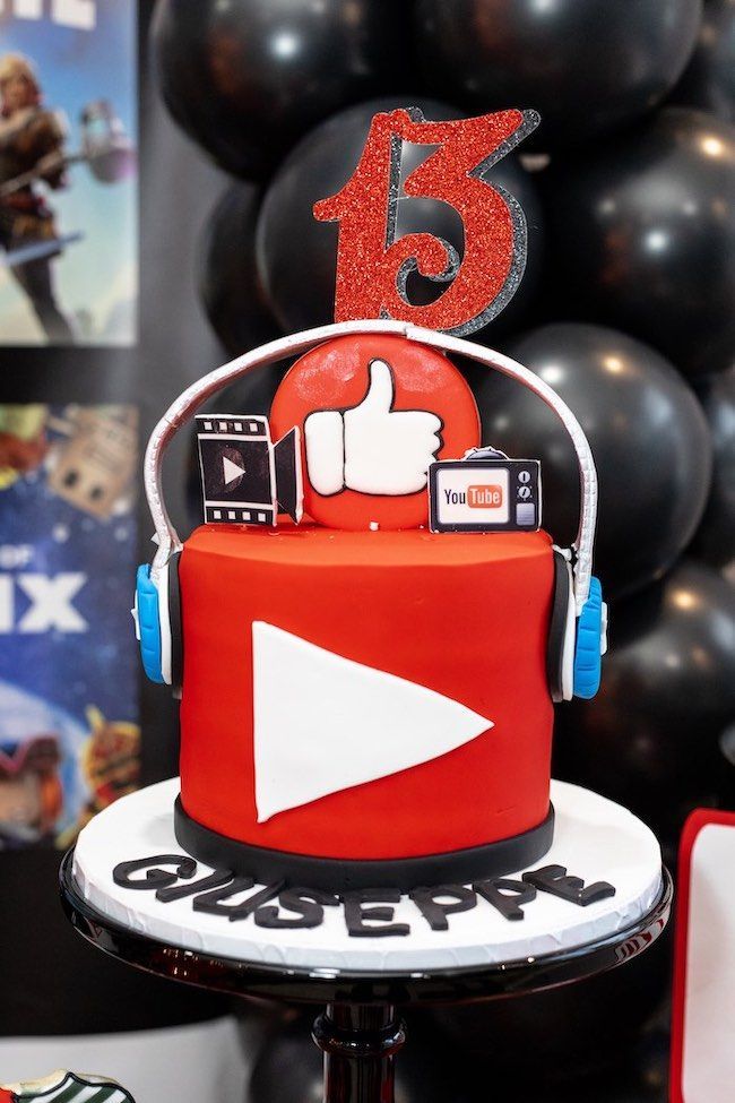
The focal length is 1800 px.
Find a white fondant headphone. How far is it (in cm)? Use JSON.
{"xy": [571, 562], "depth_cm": 105.5}
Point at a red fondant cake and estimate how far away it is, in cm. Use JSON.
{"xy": [368, 626], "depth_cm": 93.0}
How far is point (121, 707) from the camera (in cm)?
158.2
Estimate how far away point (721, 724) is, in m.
1.290
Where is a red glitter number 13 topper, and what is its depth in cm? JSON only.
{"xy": [427, 252], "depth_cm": 106.5}
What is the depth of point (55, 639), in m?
1.564
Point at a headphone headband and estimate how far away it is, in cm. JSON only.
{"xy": [368, 327], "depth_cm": 103.3}
